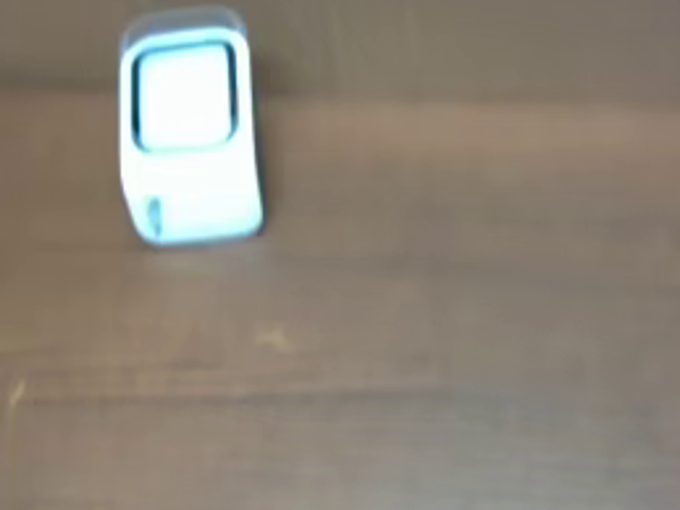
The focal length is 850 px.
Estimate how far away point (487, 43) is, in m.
0.603
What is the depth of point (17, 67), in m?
0.727
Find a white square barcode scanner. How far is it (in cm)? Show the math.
Location: (187, 74)
Endpoints: (123, 131), (254, 121)
Span in the image = √((254 - 123)² + (131 - 121)²) = 131 px
Actual span ≈ 8.8 cm
Depth = focal length × actual span / span in the image = 850 × 8.8 / 131 = 57.1 cm
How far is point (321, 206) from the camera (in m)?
0.600
